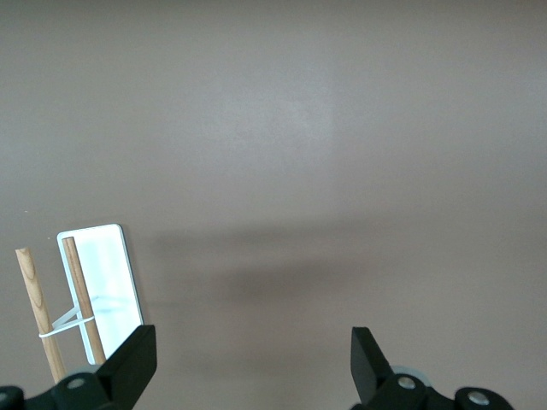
Prompt: distance from camera to the surface at <214, 356>?
Response: 582 mm

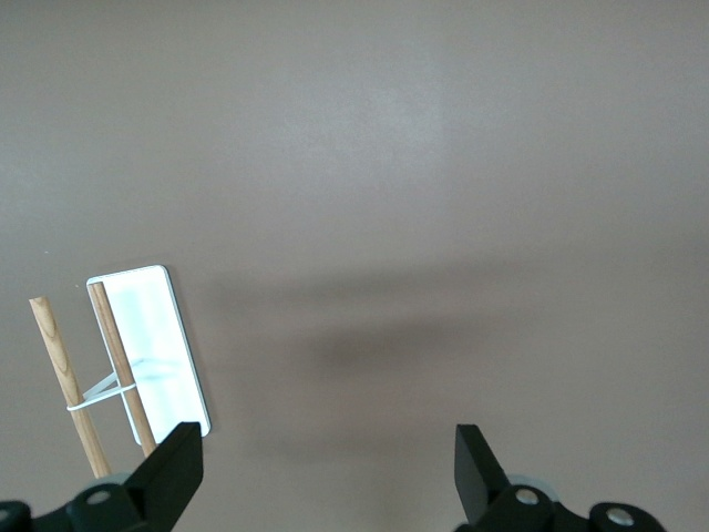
Prompt: distance from camera to the surface at <609, 493>?
Response: 577 mm

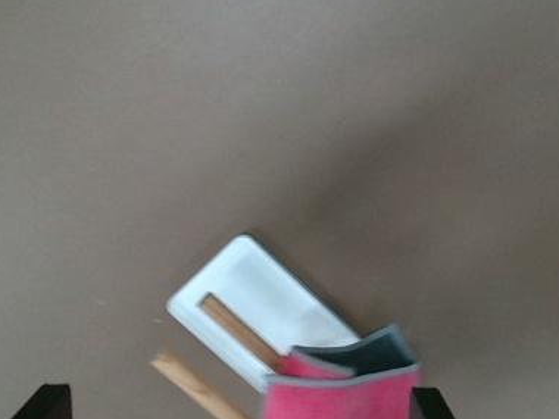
Prompt: distance from camera to the surface at <311, 212>?
Response: 502 mm

